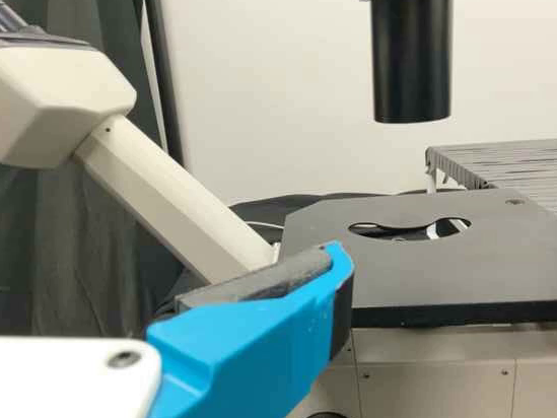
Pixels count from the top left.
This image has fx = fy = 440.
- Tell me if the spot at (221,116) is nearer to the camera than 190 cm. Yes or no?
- Yes
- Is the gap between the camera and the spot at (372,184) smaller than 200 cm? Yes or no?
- Yes
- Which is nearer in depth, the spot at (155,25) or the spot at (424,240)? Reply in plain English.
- The spot at (424,240) is closer to the camera.
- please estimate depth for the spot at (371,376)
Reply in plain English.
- I'd estimate 26.8 cm.
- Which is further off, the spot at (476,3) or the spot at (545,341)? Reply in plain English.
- The spot at (476,3) is further.
